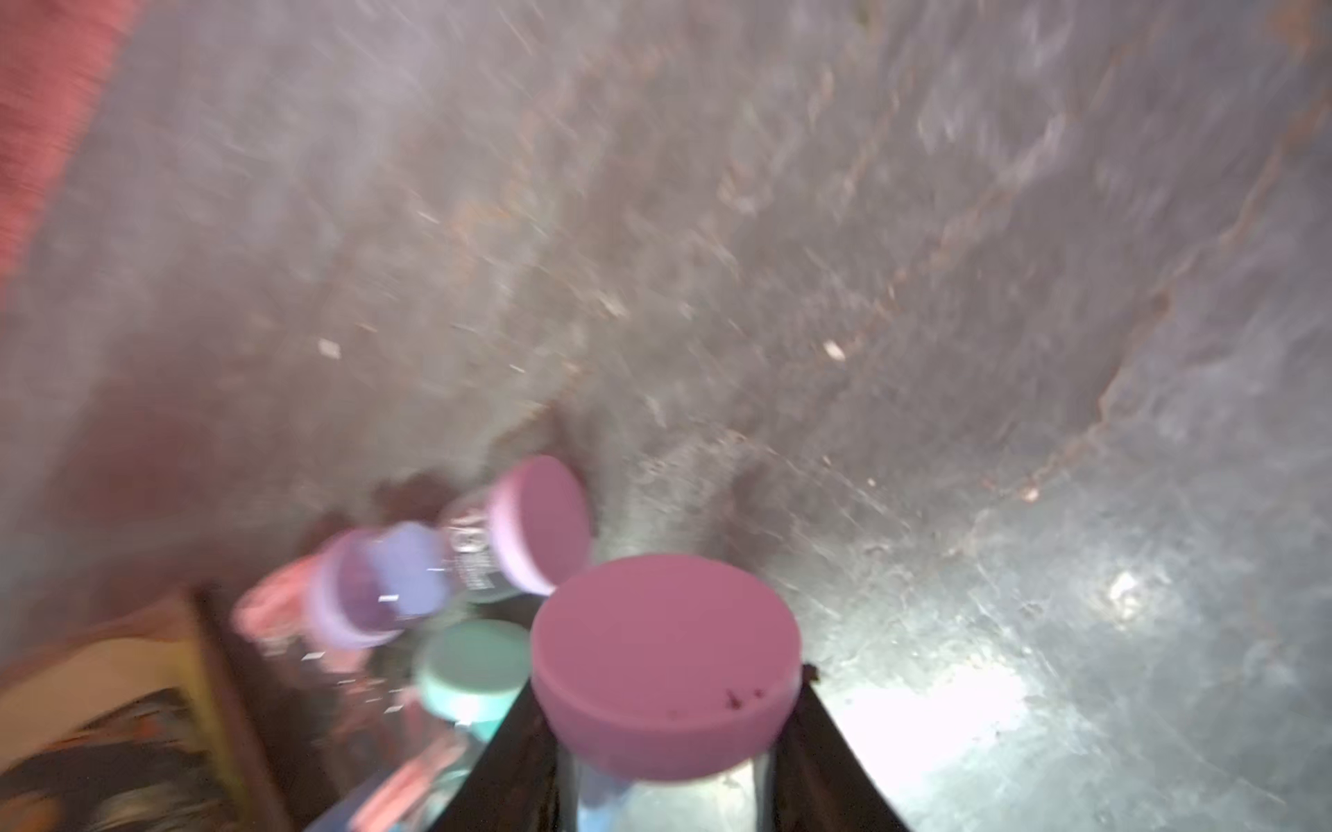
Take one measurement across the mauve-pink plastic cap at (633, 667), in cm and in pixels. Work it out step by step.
Actual size ≈ 3.9 cm
Endpoints: (533, 667), (800, 667)
Size in pixels = 800 - 533 = 267 px
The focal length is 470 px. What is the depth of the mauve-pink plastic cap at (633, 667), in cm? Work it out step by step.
Depth = focal length · actual size / size in pixels = 470 · 3.9 / 267 = 6.9 cm
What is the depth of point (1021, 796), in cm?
13.2
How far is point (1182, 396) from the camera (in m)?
0.120
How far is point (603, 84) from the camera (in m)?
0.180
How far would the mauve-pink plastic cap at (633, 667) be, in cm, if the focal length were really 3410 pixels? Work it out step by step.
Depth = focal length · actual size / size in pixels = 3410 · 3.9 / 267 = 49.8 cm
